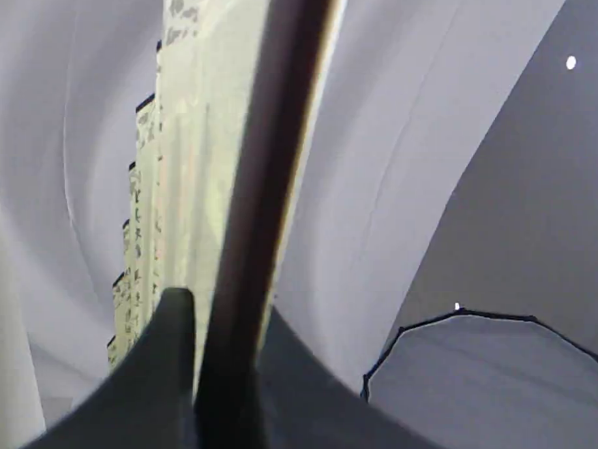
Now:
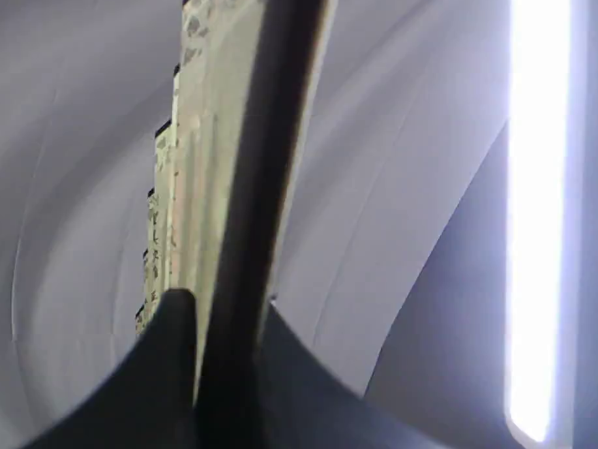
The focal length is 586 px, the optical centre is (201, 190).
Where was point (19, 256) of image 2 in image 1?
[67, 137]
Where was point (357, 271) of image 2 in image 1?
[425, 128]
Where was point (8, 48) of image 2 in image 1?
out of view
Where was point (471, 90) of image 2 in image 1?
out of view
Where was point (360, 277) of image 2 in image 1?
[427, 135]
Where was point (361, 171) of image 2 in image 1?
[435, 15]
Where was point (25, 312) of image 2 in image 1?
[79, 195]
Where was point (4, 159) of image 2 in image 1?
[39, 31]
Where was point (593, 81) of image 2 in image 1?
out of view
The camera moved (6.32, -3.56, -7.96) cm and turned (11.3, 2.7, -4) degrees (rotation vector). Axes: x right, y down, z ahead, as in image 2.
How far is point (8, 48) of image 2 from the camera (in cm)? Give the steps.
Same point in image 1: out of view, so can't triangulate
Depth ≈ 114.6 cm
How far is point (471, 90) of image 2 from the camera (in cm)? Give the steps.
Same point in image 1: out of view, so can't triangulate
Depth ≈ 124.8 cm
